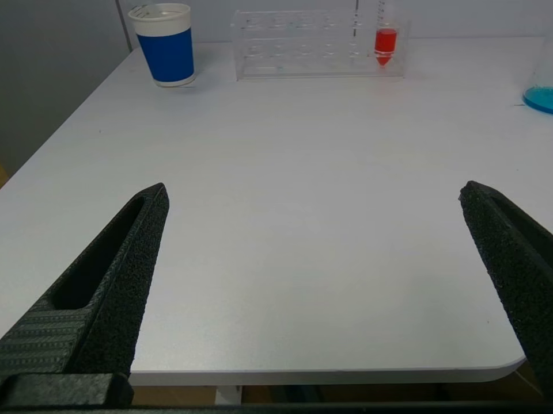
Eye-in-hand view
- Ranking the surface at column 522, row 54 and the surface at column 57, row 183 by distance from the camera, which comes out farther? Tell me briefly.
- The surface at column 522, row 54.
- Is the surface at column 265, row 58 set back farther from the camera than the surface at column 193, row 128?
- yes
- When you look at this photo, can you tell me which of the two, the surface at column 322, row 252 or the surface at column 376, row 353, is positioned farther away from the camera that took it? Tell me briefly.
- Farther: the surface at column 322, row 252
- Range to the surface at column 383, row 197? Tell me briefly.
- Around 12.7 inches.
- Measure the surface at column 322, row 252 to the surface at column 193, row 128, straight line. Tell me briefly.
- Best guess: 9.3 inches.
